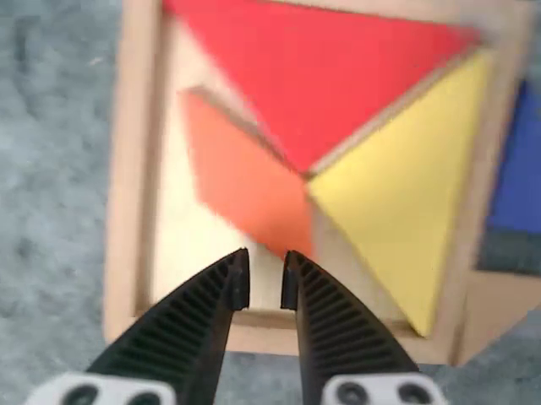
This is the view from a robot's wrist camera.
Of the two, the spot at [414, 134] and the spot at [380, 373], the one nearest the camera is the spot at [380, 373].
Measured in 3D, the distance from the spot at [414, 134] to the spot at [183, 126] is 0.07 m.
The distance between the lens and the spot at [456, 226] is 0.13 m.
The distance of the spot at [446, 29] from the spot at [168, 256] is about 0.12 m.
A string stretched from the spot at [458, 278] to the spot at [456, 226] would measure 0.02 m.
